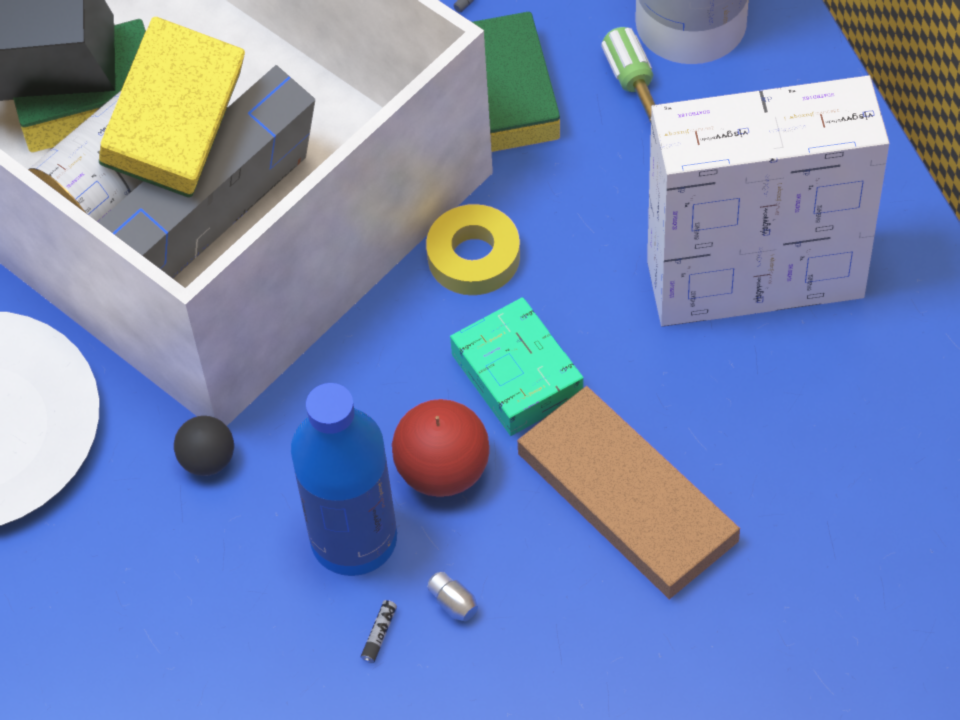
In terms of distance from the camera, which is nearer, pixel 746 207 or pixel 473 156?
pixel 746 207

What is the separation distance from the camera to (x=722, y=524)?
1707 millimetres

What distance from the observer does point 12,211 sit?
1764mm

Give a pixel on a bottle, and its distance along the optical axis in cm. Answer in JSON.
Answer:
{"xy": [344, 483], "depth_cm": 161.3}

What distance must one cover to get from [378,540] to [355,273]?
0.729ft

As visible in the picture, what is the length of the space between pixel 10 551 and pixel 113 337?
6.87 inches

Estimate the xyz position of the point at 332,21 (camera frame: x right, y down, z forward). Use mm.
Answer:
(-112, -258, 1890)

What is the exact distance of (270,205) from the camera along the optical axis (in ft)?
6.193

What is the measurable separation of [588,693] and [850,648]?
0.590 ft

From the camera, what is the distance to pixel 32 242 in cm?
178.2

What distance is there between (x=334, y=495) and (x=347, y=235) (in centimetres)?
22.9

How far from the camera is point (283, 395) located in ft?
5.910

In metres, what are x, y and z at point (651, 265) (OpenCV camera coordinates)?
(0.126, -0.069, 1.825)

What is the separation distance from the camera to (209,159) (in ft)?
5.884

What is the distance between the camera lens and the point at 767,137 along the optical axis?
5.478 ft

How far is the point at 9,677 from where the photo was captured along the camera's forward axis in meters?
1.691

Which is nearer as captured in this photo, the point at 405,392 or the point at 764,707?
the point at 764,707
